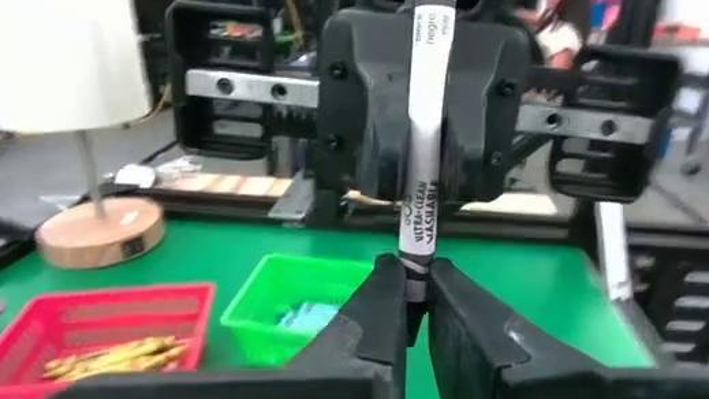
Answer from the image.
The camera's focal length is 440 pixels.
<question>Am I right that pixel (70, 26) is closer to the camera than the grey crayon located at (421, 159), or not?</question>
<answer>nope</answer>
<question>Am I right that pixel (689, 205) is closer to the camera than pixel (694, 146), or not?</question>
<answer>yep</answer>
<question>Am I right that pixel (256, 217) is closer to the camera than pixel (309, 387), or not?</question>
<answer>nope</answer>
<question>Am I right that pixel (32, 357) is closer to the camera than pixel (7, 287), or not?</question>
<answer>yep</answer>
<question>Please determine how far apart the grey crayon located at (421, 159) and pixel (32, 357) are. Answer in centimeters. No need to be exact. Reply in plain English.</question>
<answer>Measured in 3D, the distance from the grey crayon located at (421, 159) to pixel (32, 357) is 41 cm.</answer>
